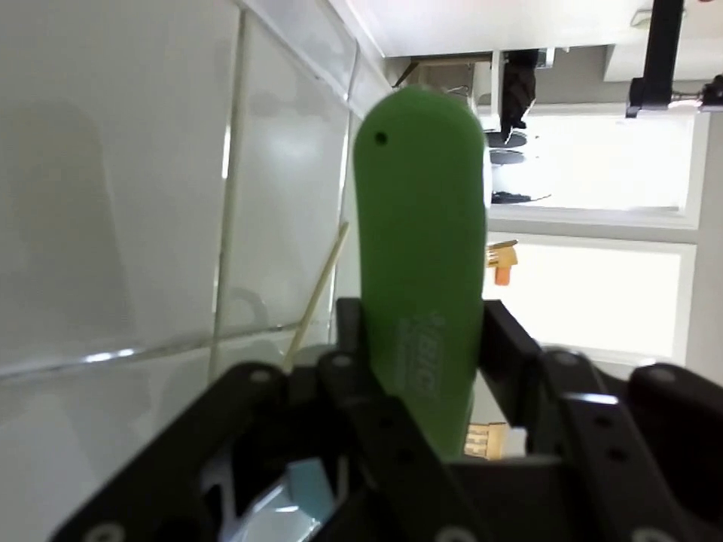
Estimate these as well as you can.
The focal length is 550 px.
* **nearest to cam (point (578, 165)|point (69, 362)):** Point (69, 362).
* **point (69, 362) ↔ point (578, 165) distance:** 17 ft.
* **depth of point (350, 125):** 1 ft.
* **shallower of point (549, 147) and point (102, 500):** Point (102, 500).
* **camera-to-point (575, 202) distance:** 16 ft.
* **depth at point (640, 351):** 16 ft.
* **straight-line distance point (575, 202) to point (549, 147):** 2 ft.
